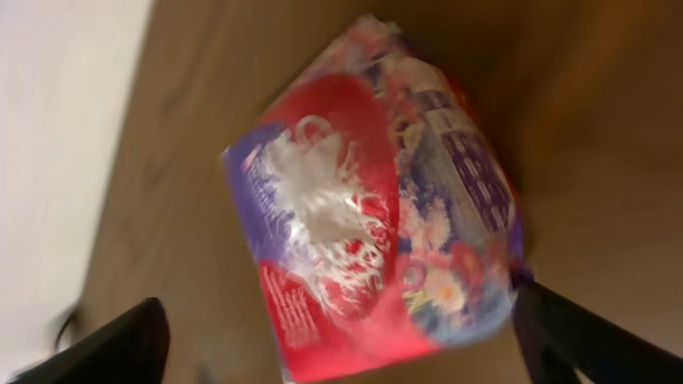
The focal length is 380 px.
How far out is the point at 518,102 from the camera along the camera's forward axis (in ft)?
0.551

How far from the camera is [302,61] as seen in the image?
0.239 meters

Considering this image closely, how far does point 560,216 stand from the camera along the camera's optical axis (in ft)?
0.528

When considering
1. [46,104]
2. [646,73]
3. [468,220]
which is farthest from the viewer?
[46,104]

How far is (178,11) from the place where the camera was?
31.7cm

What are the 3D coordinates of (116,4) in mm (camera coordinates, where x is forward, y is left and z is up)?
(329, 202, 169)

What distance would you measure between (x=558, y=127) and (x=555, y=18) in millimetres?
45

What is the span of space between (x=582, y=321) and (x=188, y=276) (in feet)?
1.027

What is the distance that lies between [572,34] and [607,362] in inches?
5.41

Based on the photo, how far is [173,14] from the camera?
32.1 cm

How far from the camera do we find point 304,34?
23.7cm

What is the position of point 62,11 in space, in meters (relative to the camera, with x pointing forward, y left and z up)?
(0.305, 0.234, 0.152)

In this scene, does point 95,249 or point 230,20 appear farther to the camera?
point 95,249

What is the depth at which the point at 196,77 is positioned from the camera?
1.002 ft

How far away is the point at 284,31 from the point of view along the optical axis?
247 millimetres

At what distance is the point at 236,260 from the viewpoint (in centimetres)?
28.7

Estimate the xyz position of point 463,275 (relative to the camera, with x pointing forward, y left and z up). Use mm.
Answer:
(116, -37, -25)

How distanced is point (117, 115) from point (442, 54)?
0.350m

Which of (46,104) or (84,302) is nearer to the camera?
(46,104)

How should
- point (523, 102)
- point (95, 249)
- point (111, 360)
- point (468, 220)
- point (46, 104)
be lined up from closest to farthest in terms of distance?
point (111, 360)
point (468, 220)
point (523, 102)
point (46, 104)
point (95, 249)

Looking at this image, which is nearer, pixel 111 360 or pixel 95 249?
pixel 111 360

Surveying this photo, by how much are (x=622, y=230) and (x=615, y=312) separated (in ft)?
0.107

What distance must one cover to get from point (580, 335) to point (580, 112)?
114 mm
